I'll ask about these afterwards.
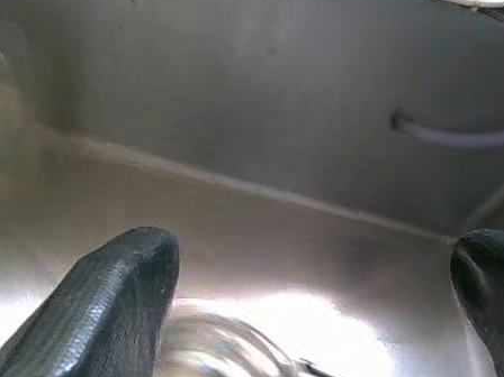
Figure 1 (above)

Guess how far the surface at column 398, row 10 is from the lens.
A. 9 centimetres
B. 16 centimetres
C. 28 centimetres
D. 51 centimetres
C.

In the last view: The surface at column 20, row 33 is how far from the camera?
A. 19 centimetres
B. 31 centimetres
B.

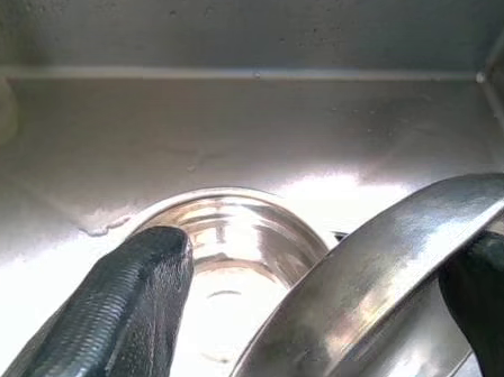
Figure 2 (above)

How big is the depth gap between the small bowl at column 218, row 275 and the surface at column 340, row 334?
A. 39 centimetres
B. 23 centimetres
B.

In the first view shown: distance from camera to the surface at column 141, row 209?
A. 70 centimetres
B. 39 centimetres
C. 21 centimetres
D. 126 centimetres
B.

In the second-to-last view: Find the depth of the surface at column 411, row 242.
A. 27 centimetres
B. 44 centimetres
B.

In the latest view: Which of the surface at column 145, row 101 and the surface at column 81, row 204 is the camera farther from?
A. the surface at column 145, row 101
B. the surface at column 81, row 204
A.

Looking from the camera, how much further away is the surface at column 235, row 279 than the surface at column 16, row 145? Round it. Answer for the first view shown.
5 centimetres

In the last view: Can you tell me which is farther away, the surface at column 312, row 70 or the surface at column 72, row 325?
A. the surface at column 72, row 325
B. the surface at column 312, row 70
B.

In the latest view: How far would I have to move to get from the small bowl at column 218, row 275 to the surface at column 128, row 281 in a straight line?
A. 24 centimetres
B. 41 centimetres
A.

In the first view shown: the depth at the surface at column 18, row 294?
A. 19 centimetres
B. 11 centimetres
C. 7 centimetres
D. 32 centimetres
D.

